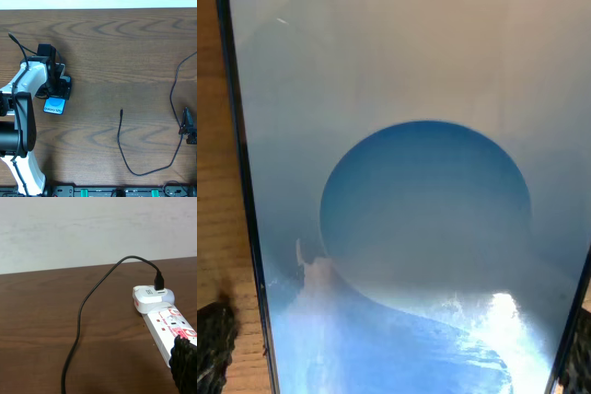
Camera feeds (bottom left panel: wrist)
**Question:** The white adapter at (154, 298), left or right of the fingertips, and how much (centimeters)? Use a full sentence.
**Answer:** The lateral shift required before the jaws line up with the white adapter at (154, 298) is 13.5 cm right.

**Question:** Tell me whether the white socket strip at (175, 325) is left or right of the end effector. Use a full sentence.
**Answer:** To line up with the white socket strip at (175, 325), the gripper must shift right.

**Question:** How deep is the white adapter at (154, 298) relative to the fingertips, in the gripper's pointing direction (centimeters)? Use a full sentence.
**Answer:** The fingertips would draw level with the white adapter at (154, 298) after a forward move of 22.5 cm.

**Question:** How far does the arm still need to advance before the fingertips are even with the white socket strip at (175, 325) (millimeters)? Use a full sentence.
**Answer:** The forward offset of the white socket strip at (175, 325) from the gripper's fingertips along the approach axis is 182 mm.

